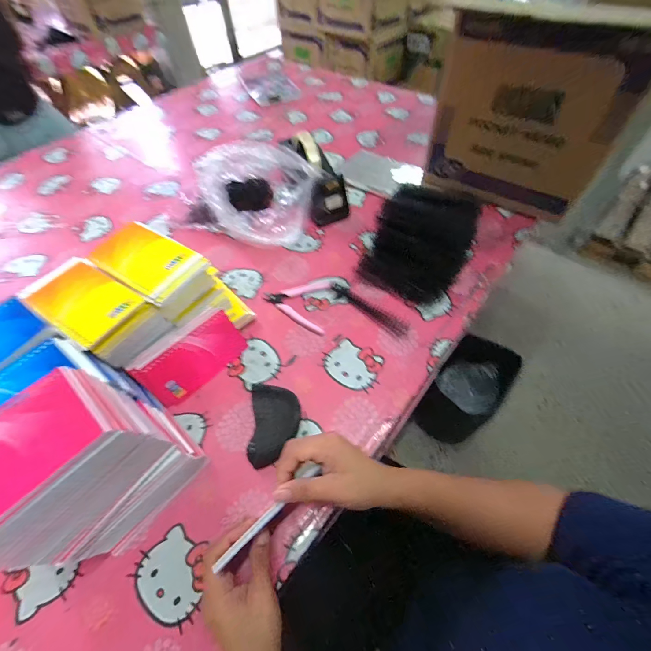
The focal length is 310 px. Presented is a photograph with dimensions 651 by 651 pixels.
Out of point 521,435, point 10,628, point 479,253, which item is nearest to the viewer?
point 10,628

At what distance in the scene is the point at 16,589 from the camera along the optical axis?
0.330 m

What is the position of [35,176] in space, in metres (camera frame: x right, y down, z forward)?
(-0.773, -0.397, 0.817)

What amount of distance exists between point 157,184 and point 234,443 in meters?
0.661

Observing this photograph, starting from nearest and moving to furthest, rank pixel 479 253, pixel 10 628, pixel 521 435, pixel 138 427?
pixel 138 427 < pixel 10 628 < pixel 479 253 < pixel 521 435

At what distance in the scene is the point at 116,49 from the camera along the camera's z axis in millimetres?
1556

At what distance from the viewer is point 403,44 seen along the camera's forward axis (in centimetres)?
196.7

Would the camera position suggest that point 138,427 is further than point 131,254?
No

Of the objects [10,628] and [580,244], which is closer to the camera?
[10,628]

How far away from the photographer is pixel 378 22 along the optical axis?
1.657 metres

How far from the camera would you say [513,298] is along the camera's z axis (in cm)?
154.7

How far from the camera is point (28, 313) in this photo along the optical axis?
1.154ft

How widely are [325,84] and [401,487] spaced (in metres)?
1.283

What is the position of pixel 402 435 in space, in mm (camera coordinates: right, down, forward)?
(304, 432, 1206)

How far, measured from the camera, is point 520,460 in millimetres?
1101

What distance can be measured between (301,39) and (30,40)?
1414 mm

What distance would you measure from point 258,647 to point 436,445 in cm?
106.7

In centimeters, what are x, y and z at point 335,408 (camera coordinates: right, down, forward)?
(1.4, 11.6, 42.6)

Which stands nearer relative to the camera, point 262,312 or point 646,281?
point 262,312

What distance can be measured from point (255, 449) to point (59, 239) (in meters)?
0.638

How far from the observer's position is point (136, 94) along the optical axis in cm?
178.7

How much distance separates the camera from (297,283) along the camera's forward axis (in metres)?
0.550

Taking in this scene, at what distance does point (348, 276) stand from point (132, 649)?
530 mm
